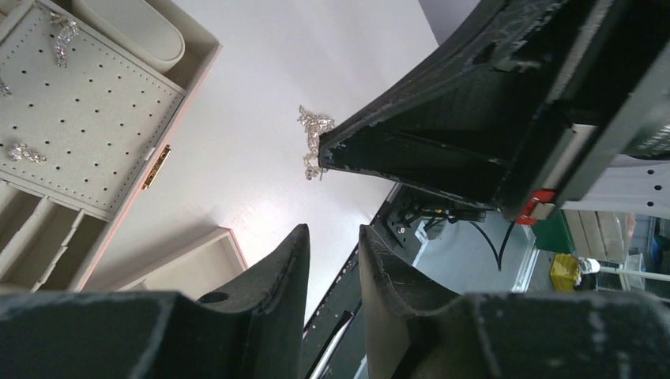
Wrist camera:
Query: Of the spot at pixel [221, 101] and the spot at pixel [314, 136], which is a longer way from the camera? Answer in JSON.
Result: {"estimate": "spot at pixel [314, 136]"}
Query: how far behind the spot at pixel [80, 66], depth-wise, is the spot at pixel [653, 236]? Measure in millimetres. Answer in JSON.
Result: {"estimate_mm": 3381}
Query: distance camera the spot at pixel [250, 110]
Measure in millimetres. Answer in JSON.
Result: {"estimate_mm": 382}
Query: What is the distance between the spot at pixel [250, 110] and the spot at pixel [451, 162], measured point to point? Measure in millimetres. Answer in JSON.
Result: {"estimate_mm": 287}
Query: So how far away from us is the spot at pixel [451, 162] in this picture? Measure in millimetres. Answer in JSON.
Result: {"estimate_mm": 149}
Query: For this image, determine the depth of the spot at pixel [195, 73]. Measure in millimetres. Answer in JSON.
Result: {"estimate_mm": 270}
